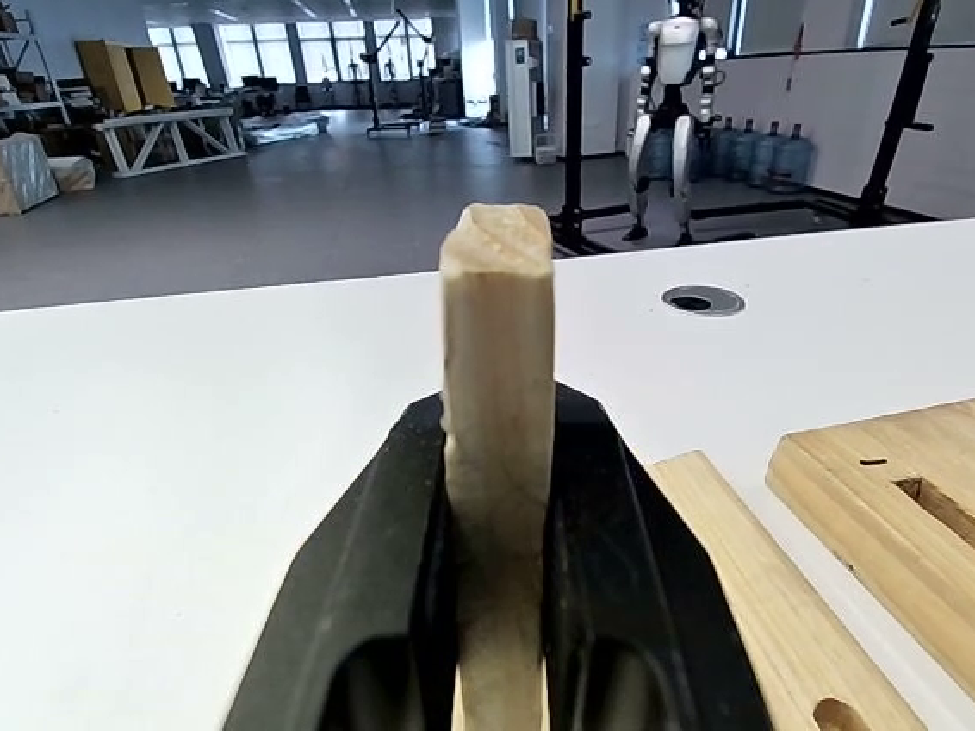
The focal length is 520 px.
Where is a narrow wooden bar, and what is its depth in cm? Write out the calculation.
Location: (500, 300)
Opposite edges: (445, 467), (550, 466)
Span in the image = √((550 - 445)² + (467 - 466)²) = 105 px
Actual span ≈ 1.2 cm
Depth = focal length × actual span / span in the image = 520 × 1.2 / 105 = 5.9 cm
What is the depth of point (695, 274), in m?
0.371
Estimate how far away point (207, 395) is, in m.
0.261
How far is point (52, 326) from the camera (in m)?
0.329
